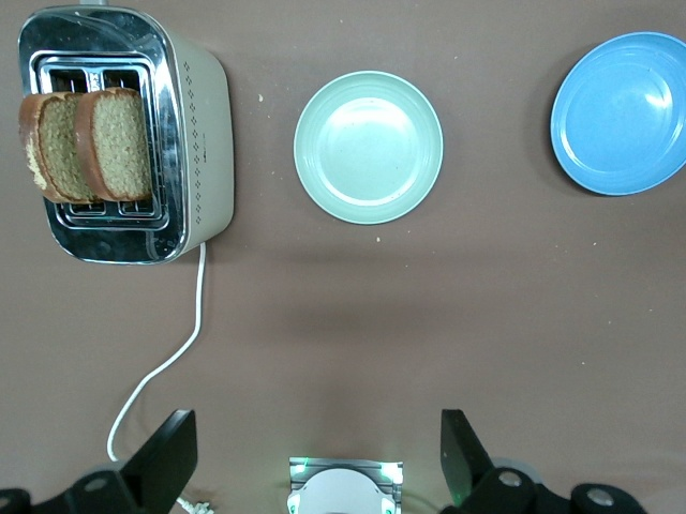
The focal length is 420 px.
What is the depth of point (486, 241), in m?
0.603
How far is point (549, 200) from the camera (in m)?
0.584
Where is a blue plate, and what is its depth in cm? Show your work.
Position in the image: (617, 134)
Edges: (618, 38), (618, 194)
Apparent span = 194 - 38 = 156 px
Physical span: about 19.6 cm
Distance = focal length * physical span / apparent span = 420 * 19.6 / 156 = 52.8 cm
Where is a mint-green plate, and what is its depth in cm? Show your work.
Position in the image: (368, 145)
Edges: (368, 71), (368, 223)
Apparent span = 223 - 71 = 152 px
Physical span: about 19.8 cm
Distance = focal length * physical span / apparent span = 420 * 19.8 / 152 = 54.7 cm
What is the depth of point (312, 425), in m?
0.701
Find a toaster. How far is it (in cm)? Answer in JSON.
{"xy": [79, 48], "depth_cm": 38.4}
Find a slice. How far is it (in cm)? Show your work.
Position in the image: (110, 122)
Edges: (105, 90), (119, 200)
Apparent span = sqrt((119 - 105)^2 + (200 - 90)^2) = 111 px
Physical span: about 9.9 cm
Distance = focal length * physical span / apparent span = 420 * 9.9 / 111 = 37.5 cm
